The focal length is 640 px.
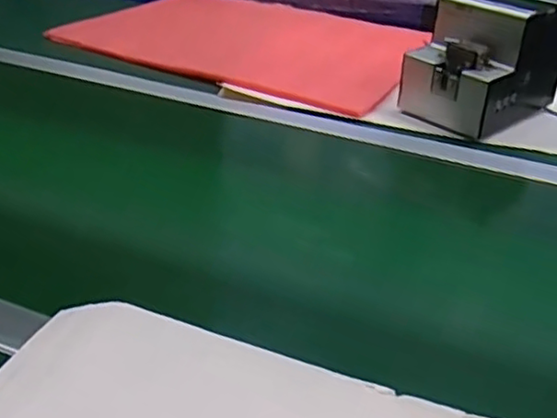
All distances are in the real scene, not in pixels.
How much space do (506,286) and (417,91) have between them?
52.8cm

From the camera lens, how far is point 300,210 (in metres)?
1.310

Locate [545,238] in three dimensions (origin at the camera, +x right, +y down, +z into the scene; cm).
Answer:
(47.9, 5.2, 115.5)

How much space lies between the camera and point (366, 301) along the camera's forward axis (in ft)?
4.171

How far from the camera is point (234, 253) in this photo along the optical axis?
54.43 inches

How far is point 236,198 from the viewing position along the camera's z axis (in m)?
1.367

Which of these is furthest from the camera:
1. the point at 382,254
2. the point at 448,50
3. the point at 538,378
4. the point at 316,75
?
the point at 382,254

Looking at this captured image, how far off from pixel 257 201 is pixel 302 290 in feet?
0.682

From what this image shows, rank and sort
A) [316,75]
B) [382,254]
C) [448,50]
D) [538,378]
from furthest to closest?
[382,254] > [538,378] > [316,75] > [448,50]

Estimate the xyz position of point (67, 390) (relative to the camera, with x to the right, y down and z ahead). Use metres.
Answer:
(-0.136, 0.117, 0.415)

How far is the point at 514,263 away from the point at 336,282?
0.339 metres

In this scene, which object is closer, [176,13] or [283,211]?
[176,13]

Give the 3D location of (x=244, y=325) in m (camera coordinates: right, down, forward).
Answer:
(-0.072, 0.245, 1.356)

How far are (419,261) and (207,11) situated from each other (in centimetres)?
62.3

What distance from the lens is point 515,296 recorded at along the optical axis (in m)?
1.175

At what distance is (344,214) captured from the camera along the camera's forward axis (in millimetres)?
1284

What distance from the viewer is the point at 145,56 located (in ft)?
3.206

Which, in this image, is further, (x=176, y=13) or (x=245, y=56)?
(x=176, y=13)

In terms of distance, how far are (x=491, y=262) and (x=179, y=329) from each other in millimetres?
877

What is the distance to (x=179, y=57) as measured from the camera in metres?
0.996

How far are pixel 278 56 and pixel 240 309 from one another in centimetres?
57.3

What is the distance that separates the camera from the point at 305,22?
1179 millimetres

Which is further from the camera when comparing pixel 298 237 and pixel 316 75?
pixel 298 237
